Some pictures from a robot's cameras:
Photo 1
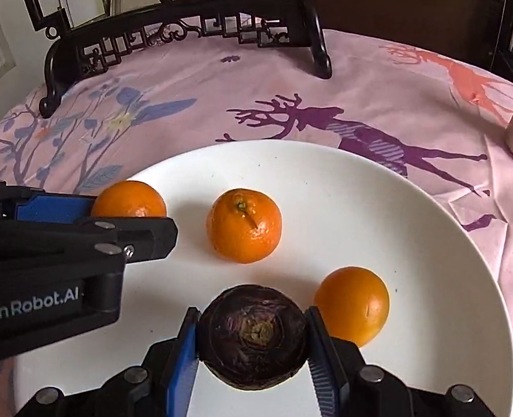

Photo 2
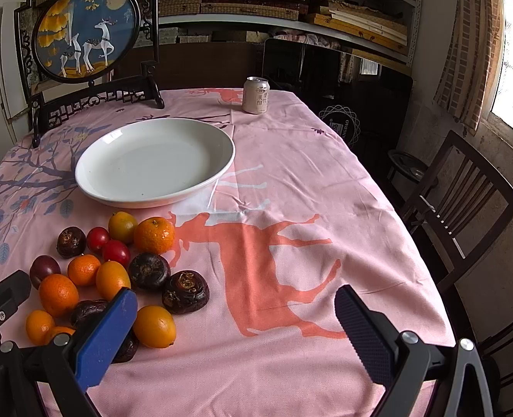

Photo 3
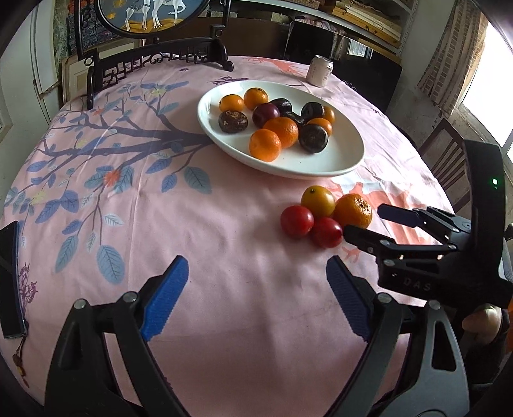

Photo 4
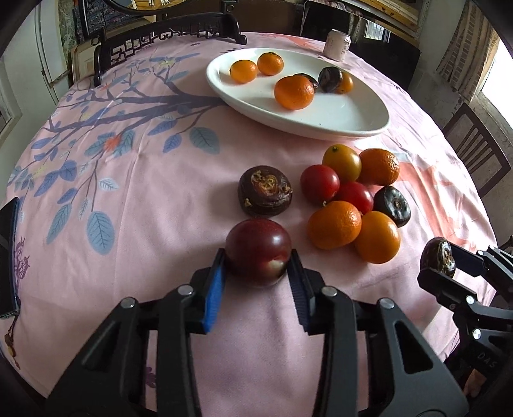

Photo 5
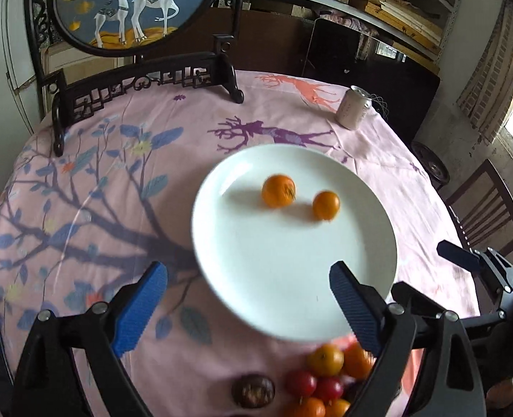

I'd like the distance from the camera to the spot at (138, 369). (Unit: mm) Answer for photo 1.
73 millimetres.
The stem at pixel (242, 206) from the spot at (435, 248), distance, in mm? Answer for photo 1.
110 millimetres.
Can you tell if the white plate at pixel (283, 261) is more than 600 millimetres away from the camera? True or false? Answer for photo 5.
False.
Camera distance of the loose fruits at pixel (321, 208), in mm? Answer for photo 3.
184 millimetres.
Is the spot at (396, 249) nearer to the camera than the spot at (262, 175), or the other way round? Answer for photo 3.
The spot at (396, 249).
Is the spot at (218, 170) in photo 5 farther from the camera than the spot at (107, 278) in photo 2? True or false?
True.
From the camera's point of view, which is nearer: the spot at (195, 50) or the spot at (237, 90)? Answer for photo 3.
The spot at (237, 90).
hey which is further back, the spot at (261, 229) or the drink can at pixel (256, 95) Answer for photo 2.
The drink can at pixel (256, 95).
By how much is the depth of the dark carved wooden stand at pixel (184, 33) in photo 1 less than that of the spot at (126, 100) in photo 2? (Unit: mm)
199 millimetres.
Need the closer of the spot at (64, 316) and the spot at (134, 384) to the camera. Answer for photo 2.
The spot at (134, 384).
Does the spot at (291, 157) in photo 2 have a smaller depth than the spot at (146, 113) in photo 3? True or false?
False.
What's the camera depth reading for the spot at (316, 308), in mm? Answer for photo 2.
212 millimetres.
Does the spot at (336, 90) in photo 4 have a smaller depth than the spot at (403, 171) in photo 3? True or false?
True.
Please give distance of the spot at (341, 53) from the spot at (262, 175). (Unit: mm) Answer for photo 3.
2849 millimetres.
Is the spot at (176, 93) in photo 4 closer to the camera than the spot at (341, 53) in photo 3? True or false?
True.
